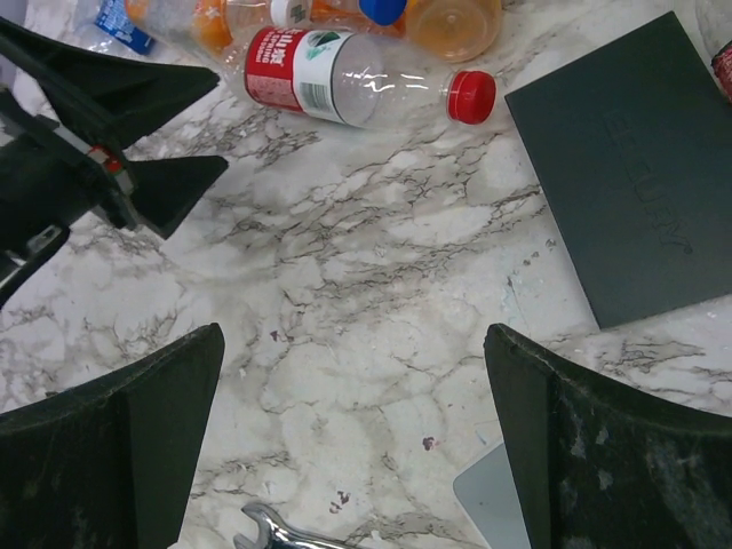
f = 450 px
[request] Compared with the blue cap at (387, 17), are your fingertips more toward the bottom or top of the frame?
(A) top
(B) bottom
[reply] (B)
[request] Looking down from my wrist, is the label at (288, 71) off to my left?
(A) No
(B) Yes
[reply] (B)
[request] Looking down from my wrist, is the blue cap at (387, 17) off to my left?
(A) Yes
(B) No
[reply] (B)
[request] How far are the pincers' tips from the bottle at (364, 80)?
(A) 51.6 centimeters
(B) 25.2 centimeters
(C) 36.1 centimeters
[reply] (B)
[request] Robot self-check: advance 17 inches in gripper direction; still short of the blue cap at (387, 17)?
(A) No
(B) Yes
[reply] (A)
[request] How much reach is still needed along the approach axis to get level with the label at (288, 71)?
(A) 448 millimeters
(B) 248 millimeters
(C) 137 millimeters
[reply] (B)
